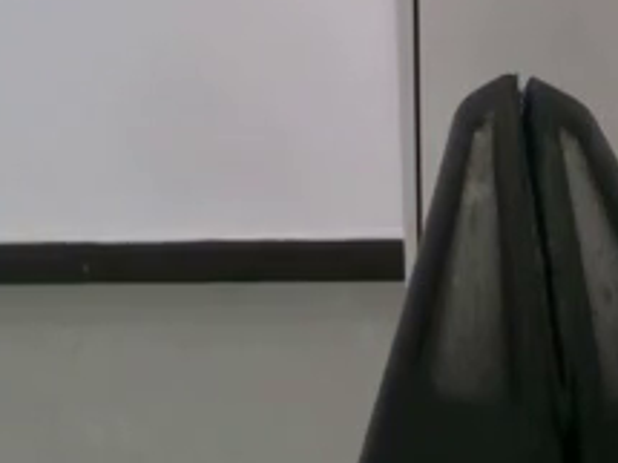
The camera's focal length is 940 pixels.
Operator: Please identify which of the spot at pixel <257, 12> and the spot at pixel <320, 332> is nearest the camera.
Robot: spot at pixel <257, 12>
Operator: Tell me if the spot at pixel <320, 320> is beyond 71 centimetres from the camera.
Robot: Yes
Operator: Work out how far the spot at pixel <176, 240> is from the camera's viewpoint. (Unit: cm)
Robot: 116.0
Operator: Say the depth of the spot at pixel <182, 185>. (Unit: cm)
Robot: 109.2
Operator: depth of the spot at pixel <242, 251>
(Unit: cm)
Robot: 116.2
Operator: What's the camera's distance to the spot at pixel <337, 268> (cm)?
Robot: 117.3
